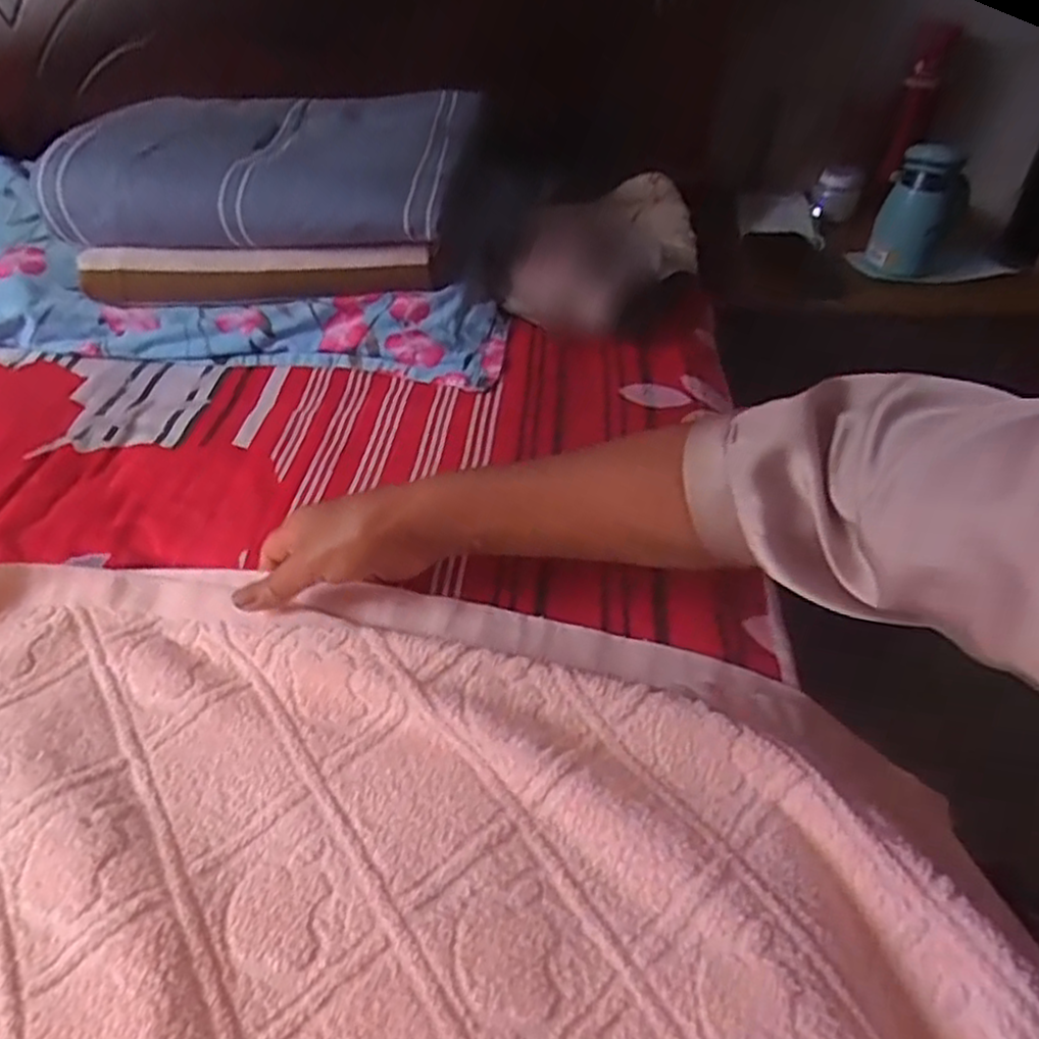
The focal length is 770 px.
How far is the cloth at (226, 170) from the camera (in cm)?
78.1
